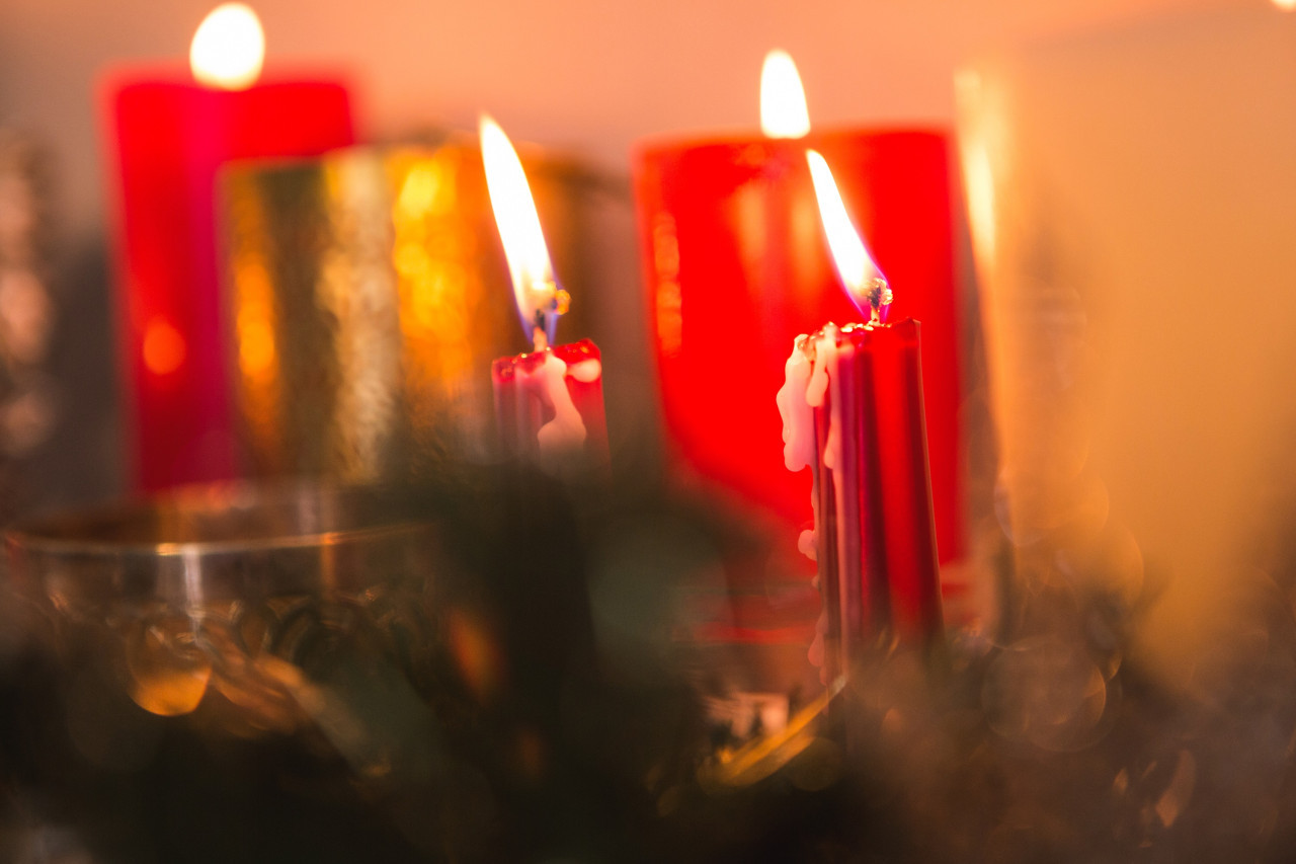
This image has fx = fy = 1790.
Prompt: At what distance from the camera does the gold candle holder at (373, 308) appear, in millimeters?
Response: 370

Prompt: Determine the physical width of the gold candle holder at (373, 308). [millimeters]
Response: 77

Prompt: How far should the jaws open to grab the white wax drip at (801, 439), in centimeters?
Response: 0.7

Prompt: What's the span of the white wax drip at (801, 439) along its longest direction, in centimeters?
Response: 4.2

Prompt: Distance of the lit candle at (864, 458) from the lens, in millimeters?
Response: 212

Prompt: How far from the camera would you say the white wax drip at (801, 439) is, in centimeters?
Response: 21.7

